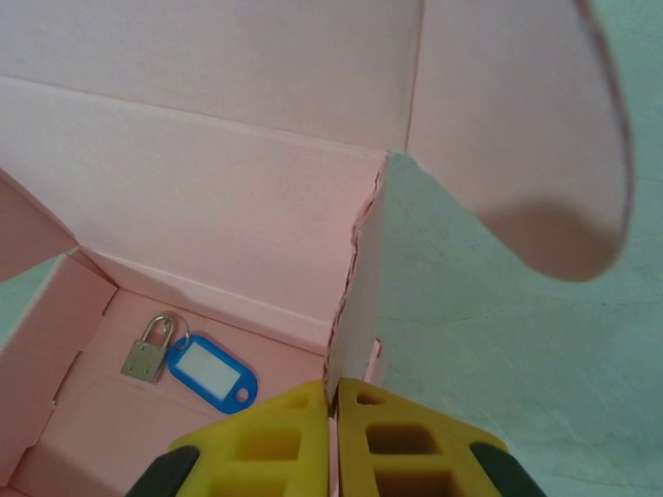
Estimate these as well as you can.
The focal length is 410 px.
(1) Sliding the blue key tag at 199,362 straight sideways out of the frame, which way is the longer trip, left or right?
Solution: right
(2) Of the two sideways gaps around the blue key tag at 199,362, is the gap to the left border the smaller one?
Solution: yes
